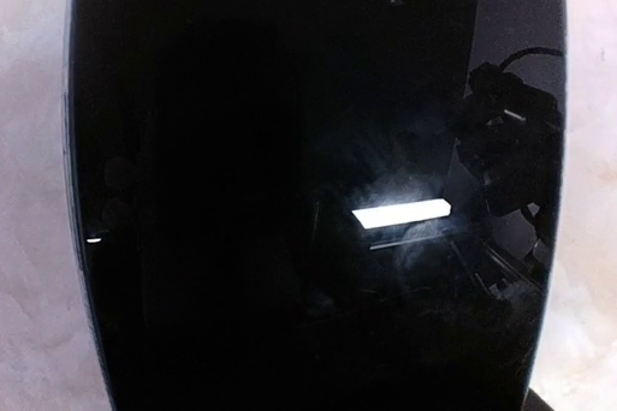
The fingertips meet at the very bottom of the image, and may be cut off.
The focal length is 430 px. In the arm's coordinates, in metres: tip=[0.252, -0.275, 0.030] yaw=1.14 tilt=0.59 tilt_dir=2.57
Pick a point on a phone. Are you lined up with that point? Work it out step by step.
Phone: at (308, 198)
Going straight down, the gripper lands at: (337, 396)
Error right in the picture ≈ -0.007 m
Error up in the picture ≈ 0.044 m
Picture right, in the arm's axes = (cos(yaw), sin(yaw)) = (cos(1.14), sin(1.14)) = (0.418, 0.909)
Picture up, in the arm's axes = (-sin(yaw), cos(yaw)) = (-0.909, 0.418)
Move = error right × picture right + error up × picture up = -0.007 × (0.418, 0.909) + 0.044 × (-0.909, 0.418) = (-0.043, 0.012) m
Goal = tip + move = (0.252, -0.275) + (-0.043, 0.012) = (0.209, -0.263) m
Distance to move = √((-0.043)² + 0.012²) = 0.045 m
Lined up (within 0.02 m)? 0.045 ≥ 0.02, so no
